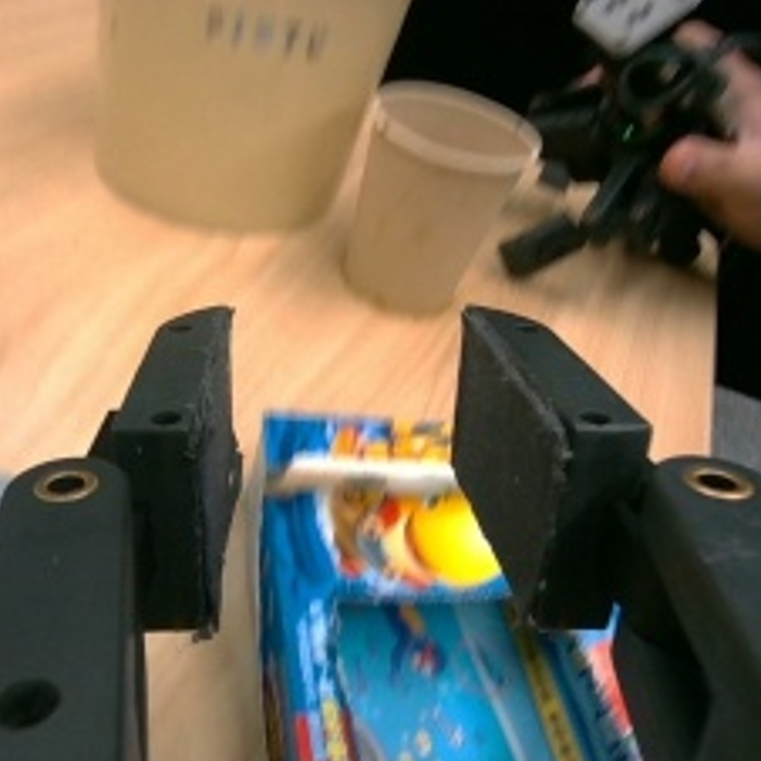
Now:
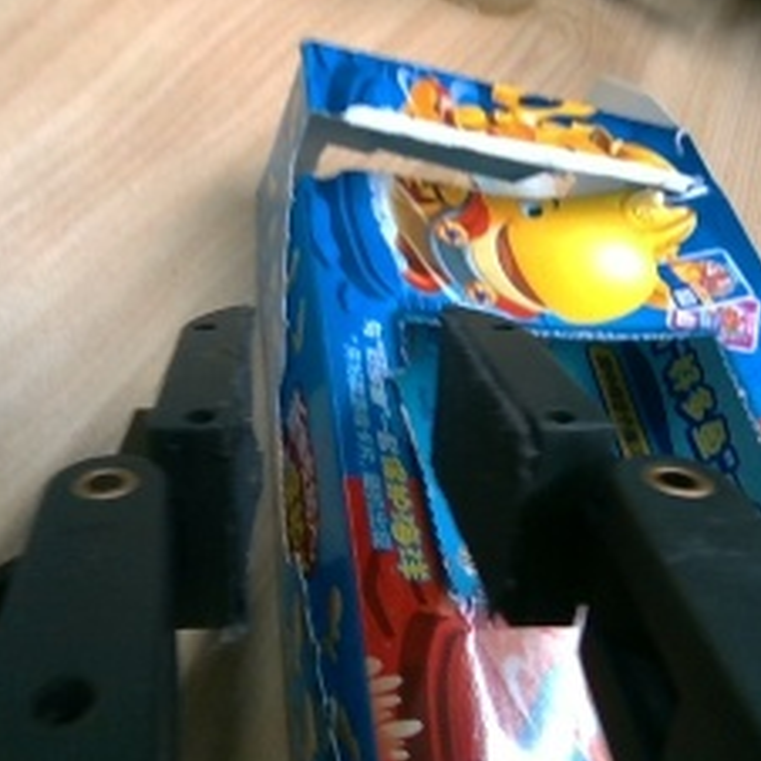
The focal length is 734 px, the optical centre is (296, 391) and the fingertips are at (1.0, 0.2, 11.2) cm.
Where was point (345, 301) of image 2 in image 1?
[297, 589]
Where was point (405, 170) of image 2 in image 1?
[339, 484]
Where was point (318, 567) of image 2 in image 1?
out of view
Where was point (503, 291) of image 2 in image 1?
[407, 566]
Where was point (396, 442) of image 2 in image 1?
[331, 689]
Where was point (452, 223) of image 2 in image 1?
[371, 523]
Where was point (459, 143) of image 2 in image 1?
[368, 469]
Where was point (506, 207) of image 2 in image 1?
[412, 501]
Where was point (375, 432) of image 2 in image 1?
[317, 683]
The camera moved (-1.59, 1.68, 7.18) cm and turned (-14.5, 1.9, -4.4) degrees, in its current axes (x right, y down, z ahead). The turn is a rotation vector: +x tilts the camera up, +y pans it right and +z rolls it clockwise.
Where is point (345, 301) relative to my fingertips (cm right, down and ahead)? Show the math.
Match in image 1: (297, 589)
Lens distortion: small
With the camera's turn undone = (297, 589) rotated by (14.5, -1.9, 4.4) degrees = (265, 397)
Parallax in y = 397 - 301 = 96 px
Pixels from centre = 397 - 391 = 6 px
Depth = (focal length · move down - pixels from centre · move ahead) / parallax = (734 · 1.68 - 6 · 7.18) / 96 = (1233.12 - 43.08) / 96 = 1190.04 / 96 = 12.4 cm
Right of the camera = (x - centre x) · depth / focal length = (345 - 296) · 12.4 / 734 = 0.8 cm
Down from the camera = (y - centre y) · depth / focal length = (301 - 391) · 12.4 / 734 = -1.5 cm
Offset = (right, down, depth) - fingertips = (0.8, -1.5, 12.4) - (1.0, 0.2, 11.2) = (-0.2, -1.7, 1.2) cm
Between the fingers? no
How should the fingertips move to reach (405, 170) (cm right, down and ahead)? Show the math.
Match in image 1: (339, 484)
Lens distortion: small
With the camera's turn undone = (339, 484) rotated by (14.5, -1.9, 4.4) degrees = (314, 300)
Parallax in y = 300 - 170 = 130 px
Pixels from centre = 300 - 391 = -91 px
Depth = (focal length · move down - pixels from centre · move ahead) / parallax = (734 · 1.68 - (-91) · 7.18) / 130 = (1233.12 - (-653.38)) / 130 = 1886.5 / 130 = 14.5 cm
Right of the camera = (x - centre x) · depth / focal length = (405 - 296) · 14.5 / 734 = 2.2 cm
Down from the camera = (y - centre y) · depth / focal length = (170 - 391) · 14.5 / 734 = -4.4 cm
Offset = (right, down, depth) - fingertips = (2.2, -4.4, 14.5) - (1.0, 0.2, 11.2) = (1.2, -4.6, 3.3) cm
Between the fingers? no
